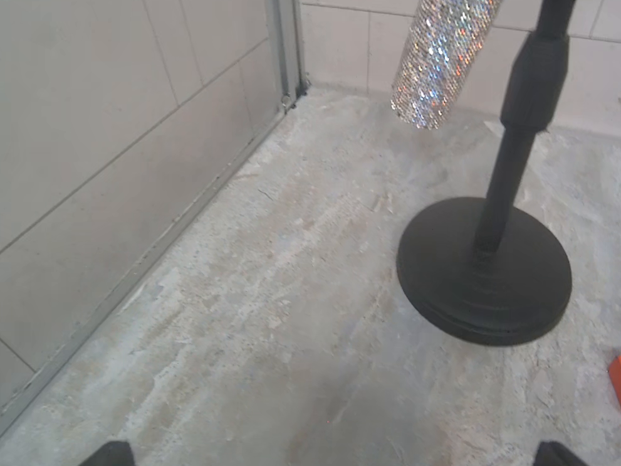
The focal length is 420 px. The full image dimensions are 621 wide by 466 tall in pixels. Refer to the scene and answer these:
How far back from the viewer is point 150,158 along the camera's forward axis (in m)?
0.34

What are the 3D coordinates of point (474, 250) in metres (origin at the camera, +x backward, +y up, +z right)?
(-0.286, -0.012, 0.114)

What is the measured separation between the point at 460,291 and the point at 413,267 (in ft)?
0.12

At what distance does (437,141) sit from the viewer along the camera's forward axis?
394mm

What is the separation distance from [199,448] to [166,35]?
0.28 meters

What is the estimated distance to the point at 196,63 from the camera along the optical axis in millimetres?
364

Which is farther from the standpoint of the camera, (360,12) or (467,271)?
(360,12)

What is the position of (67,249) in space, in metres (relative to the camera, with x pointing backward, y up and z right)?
(-0.296, -0.010, -0.164)

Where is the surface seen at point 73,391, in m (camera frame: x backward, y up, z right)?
(-0.268, -0.089, -0.144)

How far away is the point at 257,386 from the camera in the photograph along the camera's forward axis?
9.97 inches

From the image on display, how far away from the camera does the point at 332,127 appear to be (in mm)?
431

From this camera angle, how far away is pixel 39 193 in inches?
10.96

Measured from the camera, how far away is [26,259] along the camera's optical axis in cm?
27.7

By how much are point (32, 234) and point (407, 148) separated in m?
0.30

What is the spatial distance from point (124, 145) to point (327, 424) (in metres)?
0.23

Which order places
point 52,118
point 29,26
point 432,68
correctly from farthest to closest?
point 52,118 → point 29,26 → point 432,68

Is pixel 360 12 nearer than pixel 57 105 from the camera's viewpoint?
No

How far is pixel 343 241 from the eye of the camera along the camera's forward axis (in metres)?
0.32

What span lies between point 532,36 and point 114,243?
0.30 meters

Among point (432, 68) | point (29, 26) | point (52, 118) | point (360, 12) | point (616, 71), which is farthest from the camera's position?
point (360, 12)

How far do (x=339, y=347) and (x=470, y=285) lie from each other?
93 mm

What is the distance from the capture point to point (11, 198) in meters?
0.27

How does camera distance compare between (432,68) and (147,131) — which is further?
(147,131)
